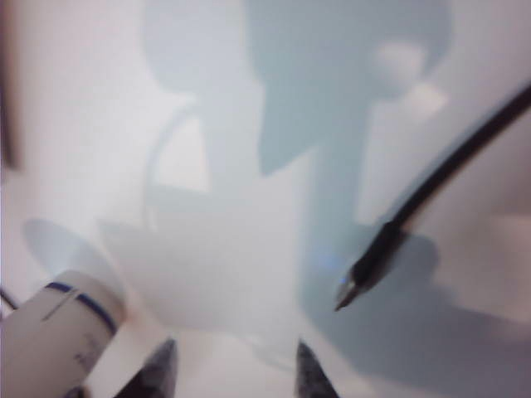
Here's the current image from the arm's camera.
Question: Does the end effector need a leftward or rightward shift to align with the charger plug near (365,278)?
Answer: right

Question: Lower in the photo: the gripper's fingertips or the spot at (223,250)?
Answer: the gripper's fingertips

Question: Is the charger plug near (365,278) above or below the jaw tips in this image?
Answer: above

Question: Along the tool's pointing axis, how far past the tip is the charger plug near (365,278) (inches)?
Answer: about 1.4in

